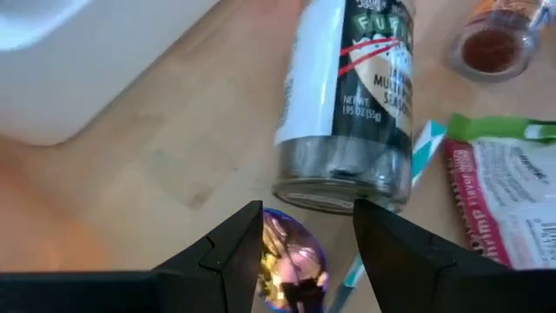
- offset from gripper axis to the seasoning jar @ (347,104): Right 0.5 inches / up 1.6 inches
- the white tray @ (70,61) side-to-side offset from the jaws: Left 3.9 inches
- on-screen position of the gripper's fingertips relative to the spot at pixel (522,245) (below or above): Above
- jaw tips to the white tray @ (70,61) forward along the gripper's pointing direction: 1.1 inches
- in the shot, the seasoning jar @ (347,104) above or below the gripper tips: Above
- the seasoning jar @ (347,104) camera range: 3.9 inches
